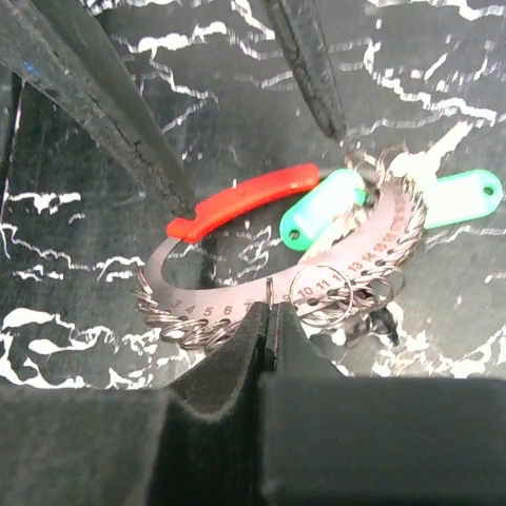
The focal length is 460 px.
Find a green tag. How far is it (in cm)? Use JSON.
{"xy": [463, 197], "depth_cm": 22.4}
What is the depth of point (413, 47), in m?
0.25
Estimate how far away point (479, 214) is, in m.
0.23
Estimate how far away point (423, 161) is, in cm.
23.6
